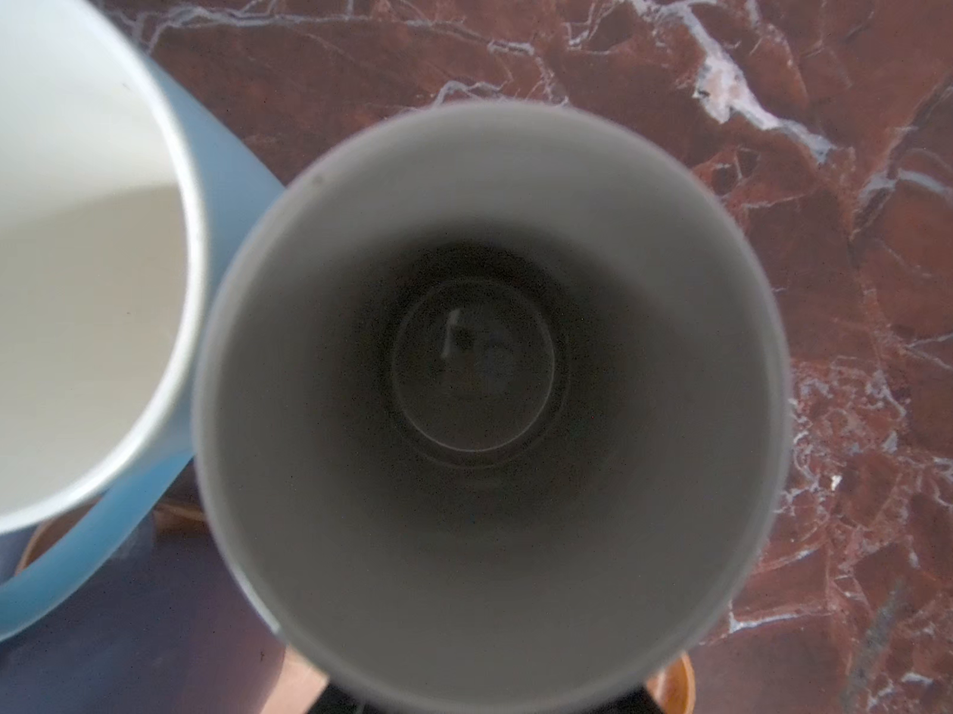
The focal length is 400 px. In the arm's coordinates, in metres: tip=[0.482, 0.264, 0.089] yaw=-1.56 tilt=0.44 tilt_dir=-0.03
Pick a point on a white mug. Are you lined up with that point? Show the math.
White mug: pixel (95, 194)
Going straight down, the gripper lands at: (470, 480)
Gap right in the picture ≈ -0.093 m
Gap up in the picture ≈ 0.088 m
Picture right, in the arm's axes = (cos(yaw), sin(yaw)) = (cos(-1.56), sin(-1.56)) = (0.011, -1.000)
Picture up, in the arm's axes = (-sin(yaw), cos(yaw)) = (1.000, 0.011)
Move = gap right × picture right + gap up × picture up = -0.093 × (0.011, -1.000) + 0.088 × (1.000, 0.011) = (0.087, 0.094) m
Goal = tip + move = (0.482, 0.264) + (0.087, 0.094) = (0.569, 0.358) m
Distance to move = √(0.087² + 0.094²) = 0.128 m
Lined up (within 0.02 m)? 0.128 ≥ 0.02, so no
